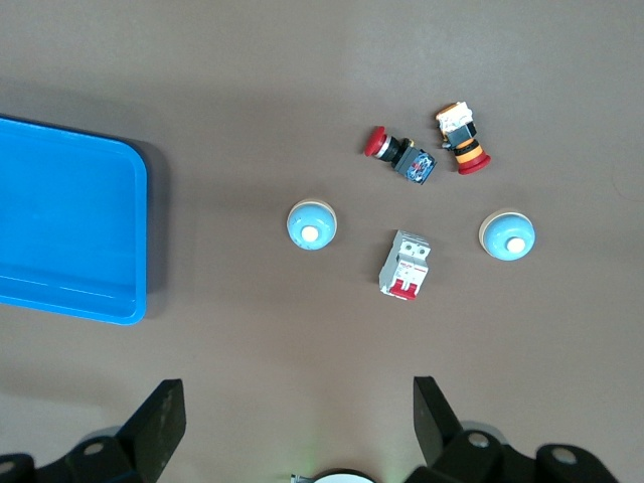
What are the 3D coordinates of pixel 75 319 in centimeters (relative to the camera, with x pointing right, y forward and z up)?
(-38.6, 59.9, -11.9)

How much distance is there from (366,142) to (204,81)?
0.204m

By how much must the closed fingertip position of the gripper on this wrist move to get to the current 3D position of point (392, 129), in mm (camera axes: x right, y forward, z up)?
(92, 297, 195)

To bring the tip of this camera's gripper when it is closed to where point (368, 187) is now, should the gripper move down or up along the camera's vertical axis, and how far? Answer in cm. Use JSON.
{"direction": "up", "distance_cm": 12.9}

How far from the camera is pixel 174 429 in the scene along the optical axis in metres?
0.139

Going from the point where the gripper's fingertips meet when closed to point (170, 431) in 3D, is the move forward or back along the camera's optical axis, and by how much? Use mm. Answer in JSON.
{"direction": "back", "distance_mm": 28}

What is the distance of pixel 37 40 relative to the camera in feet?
1.470

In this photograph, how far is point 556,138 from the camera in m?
0.453

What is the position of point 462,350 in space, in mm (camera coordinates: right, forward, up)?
(205, 575, -160)

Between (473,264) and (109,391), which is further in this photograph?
(109,391)

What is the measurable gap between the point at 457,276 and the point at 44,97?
57.2cm

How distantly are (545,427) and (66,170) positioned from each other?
804 millimetres

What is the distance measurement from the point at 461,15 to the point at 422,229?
246mm

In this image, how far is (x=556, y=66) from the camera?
425mm

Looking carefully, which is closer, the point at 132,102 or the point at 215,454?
the point at 132,102

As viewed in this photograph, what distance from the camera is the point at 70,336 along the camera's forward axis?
0.612 meters

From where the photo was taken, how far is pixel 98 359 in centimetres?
62.7

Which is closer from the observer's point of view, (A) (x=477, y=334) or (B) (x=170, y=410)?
(B) (x=170, y=410)

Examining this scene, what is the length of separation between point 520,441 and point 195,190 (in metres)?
0.644

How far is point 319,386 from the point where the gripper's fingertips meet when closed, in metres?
0.485

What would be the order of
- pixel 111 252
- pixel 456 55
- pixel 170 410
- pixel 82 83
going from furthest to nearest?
pixel 111 252 > pixel 82 83 > pixel 456 55 > pixel 170 410

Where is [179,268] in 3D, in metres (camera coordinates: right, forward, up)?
(-0.205, 0.552, -0.036)

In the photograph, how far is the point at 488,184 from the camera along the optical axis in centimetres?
47.9

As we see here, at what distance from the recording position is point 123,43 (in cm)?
44.3

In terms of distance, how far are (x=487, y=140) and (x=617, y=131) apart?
5.75 inches

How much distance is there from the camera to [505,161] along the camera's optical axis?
467 millimetres

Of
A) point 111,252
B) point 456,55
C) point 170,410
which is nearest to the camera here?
point 170,410
